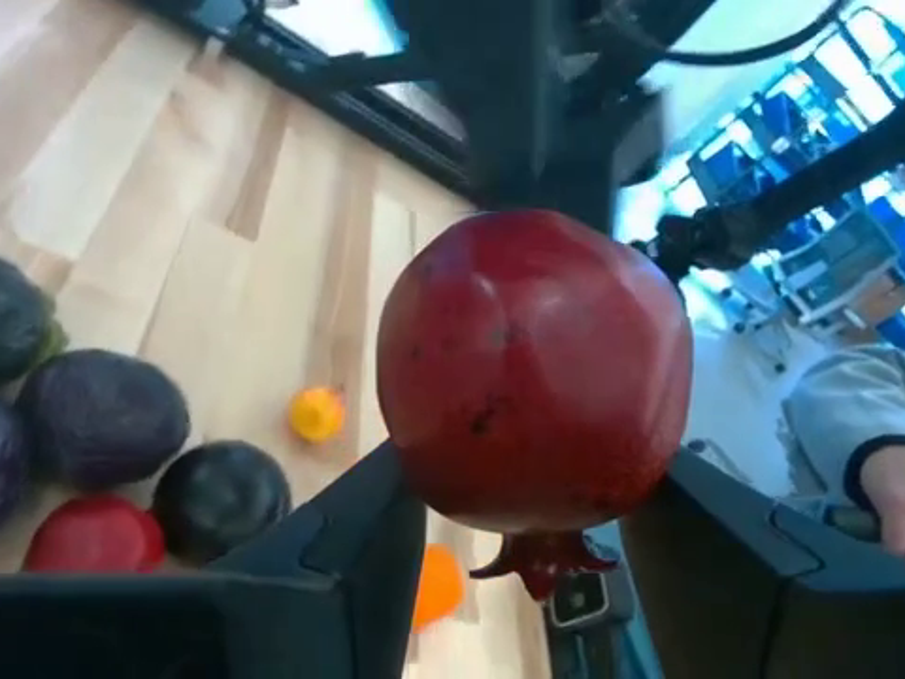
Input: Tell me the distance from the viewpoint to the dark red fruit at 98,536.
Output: The camera is separated from the dark red fruit at 98,536 by 8.8 inches.
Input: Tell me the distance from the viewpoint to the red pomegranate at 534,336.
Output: The camera is separated from the red pomegranate at 534,336 by 2.9 inches.
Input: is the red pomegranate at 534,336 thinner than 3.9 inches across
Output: yes
